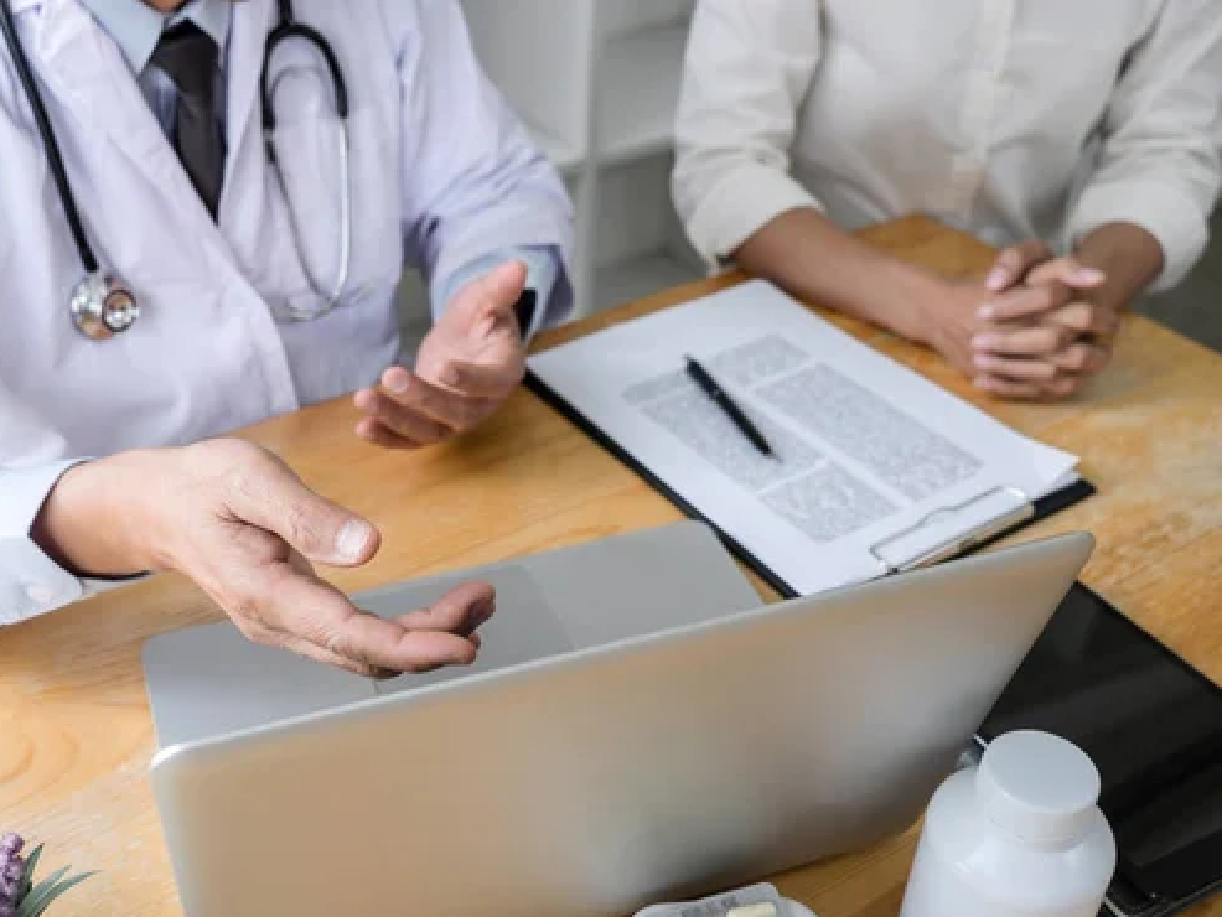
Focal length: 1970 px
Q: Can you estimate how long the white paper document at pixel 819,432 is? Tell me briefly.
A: Roughly 29.1 centimetres.
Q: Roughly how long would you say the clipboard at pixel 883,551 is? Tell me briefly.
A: About 30.8 centimetres.
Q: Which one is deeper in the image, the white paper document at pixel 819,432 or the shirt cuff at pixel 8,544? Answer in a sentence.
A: I'd go with the white paper document.
